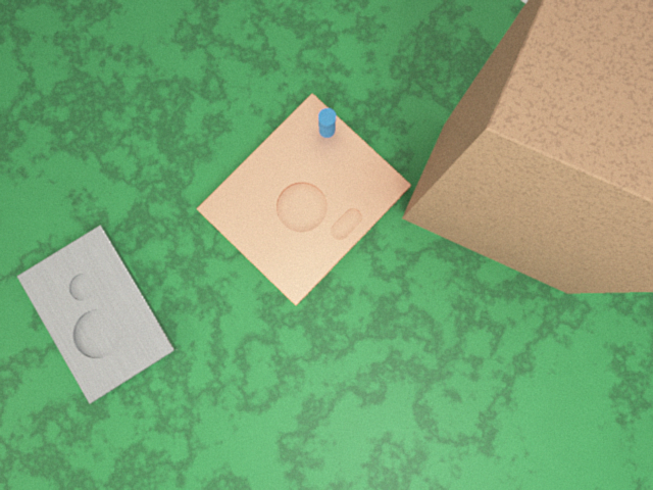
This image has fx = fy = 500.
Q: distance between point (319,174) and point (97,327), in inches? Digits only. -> 9.2
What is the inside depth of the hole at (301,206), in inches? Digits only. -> 0.2
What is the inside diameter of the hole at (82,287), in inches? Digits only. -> 0.9
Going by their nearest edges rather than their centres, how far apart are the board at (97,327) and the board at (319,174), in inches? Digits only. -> 3.1
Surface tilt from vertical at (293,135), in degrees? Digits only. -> 90
